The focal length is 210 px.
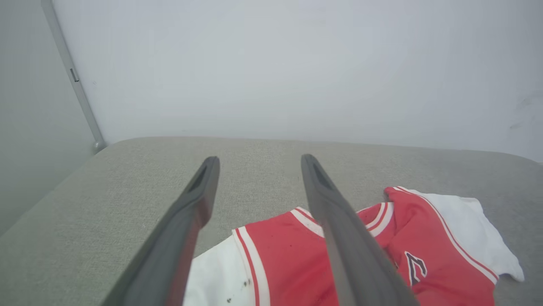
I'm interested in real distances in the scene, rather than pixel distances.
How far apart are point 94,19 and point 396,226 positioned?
0.771 m

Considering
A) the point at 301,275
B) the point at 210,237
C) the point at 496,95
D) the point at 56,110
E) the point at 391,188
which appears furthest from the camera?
the point at 496,95

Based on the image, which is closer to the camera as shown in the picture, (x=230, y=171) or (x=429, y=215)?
(x=429, y=215)

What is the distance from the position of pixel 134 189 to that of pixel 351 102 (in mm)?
577

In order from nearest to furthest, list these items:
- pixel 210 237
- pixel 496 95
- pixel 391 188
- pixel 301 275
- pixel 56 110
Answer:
pixel 301 275 → pixel 210 237 → pixel 391 188 → pixel 56 110 → pixel 496 95

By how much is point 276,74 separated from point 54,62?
56.4 centimetres

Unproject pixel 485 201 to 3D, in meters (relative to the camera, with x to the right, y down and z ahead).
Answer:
(0.368, 0.093, 0.335)

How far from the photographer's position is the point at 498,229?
286 millimetres

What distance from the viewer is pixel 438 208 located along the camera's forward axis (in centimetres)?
30.7

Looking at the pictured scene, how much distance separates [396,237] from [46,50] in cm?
79.4

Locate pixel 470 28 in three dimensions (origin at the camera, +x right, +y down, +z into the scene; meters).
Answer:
(0.532, -0.313, 0.515)

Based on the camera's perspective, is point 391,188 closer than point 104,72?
Yes

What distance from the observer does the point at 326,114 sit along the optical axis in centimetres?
63.4

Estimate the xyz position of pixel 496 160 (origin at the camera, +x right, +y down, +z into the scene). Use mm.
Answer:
(552, 34, 476)

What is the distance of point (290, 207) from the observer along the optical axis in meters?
0.303

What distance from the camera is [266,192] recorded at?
12.86 inches

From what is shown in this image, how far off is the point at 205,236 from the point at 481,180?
518mm

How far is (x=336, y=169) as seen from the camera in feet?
1.278

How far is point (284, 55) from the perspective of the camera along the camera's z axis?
55.0cm

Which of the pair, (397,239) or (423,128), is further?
(423,128)

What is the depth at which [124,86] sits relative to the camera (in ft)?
1.932

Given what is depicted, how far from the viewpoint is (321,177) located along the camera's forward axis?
88mm

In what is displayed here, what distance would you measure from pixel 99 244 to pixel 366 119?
676 mm
